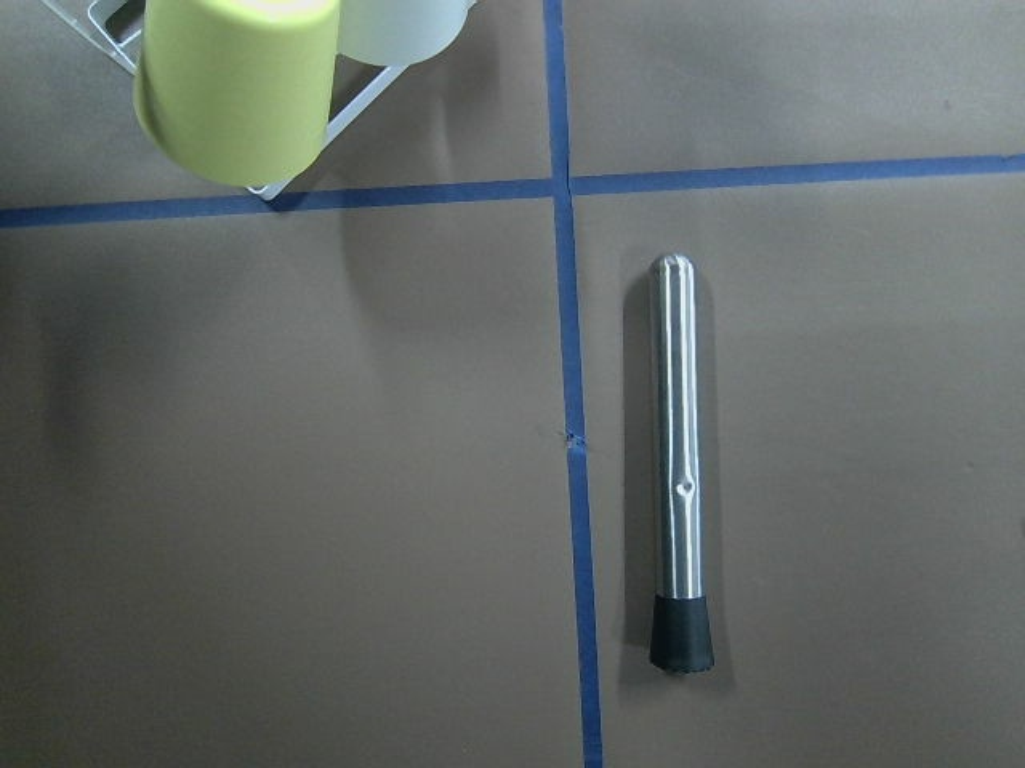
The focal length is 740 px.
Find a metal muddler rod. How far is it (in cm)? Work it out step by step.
Position in the image: (681, 639)
Opposite edges: (682, 256), (682, 672)
Size in the image = 672 - 256 = 416 px
Physical size ≈ 20.5 cm
Distance from the camera = focal length · physical size / size in the image = 740 · 20.5 / 416 = 36.5 cm
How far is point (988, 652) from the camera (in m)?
0.391
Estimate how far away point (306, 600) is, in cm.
38.8
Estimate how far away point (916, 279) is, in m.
0.390
